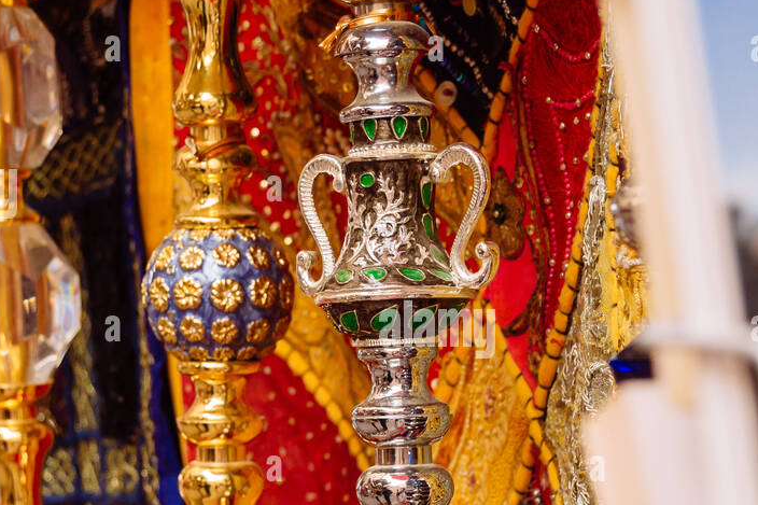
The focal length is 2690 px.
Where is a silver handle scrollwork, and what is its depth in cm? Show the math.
Location: (469, 215)
Opposite edges: (460, 143), (477, 288)
Apparent size = √((477 - 460)² + (288 - 143)²) = 146 px
True size ≈ 6.5 cm
Distance from the camera = focal length · true size / apparent size = 2690 · 6.5 / 146 = 119.8 cm
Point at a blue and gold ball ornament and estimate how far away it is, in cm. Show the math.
Location: (218, 293)
Opposite edges: (144, 292), (292, 295)
Apparent size = √((292 - 144)² + (295 - 292)²) = 148 px
True size ≈ 7.1 cm
Distance from the camera = focal length · true size / apparent size = 2690 · 7.1 / 148 = 129.0 cm
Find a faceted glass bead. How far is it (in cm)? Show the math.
Location: (9, 304)
Opposite edges: (1, 224), (16, 383)
Apparent size = √((16 - 1)² + (383 - 224)²) = 160 px
True size ≈ 8.6 cm
Distance from the camera = focal length · true size / apparent size = 2690 · 8.6 / 160 = 144.6 cm
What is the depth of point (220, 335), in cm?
130.5
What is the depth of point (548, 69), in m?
1.34
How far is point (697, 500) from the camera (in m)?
0.86
